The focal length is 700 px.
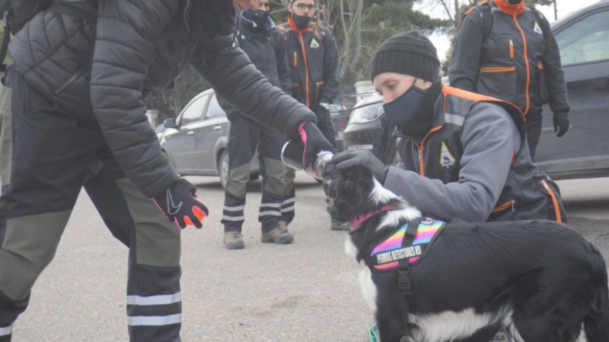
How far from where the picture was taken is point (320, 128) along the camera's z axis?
753cm

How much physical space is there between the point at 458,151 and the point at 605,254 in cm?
293

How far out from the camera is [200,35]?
2.94m

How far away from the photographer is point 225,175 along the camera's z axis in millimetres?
10961

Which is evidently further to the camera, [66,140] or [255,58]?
[255,58]

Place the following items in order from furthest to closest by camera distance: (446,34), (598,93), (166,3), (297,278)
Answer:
(446,34), (598,93), (297,278), (166,3)

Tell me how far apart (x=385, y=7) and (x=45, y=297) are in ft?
92.2

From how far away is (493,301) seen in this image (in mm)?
2668

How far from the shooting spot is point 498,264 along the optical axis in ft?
8.63

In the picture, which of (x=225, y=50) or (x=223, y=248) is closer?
(x=225, y=50)

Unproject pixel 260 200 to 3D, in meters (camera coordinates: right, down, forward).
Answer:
(-0.64, 0.43, 10.08)

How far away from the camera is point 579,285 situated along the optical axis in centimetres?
253

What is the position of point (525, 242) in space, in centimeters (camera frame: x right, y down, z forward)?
(82, 27, 261)

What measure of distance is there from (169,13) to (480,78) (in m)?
3.46

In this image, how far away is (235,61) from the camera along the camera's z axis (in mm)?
3453

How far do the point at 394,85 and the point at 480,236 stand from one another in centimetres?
82

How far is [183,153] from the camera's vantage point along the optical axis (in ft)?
40.5

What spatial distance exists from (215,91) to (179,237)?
84 cm

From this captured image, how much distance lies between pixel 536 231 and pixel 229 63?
1667mm

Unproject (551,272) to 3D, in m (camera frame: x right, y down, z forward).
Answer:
(0.89, 0.37, 2.52)

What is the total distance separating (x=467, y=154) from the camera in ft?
9.72

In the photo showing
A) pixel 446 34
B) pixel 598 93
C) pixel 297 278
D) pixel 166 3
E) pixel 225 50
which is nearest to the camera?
pixel 166 3

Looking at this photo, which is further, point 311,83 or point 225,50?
point 311,83
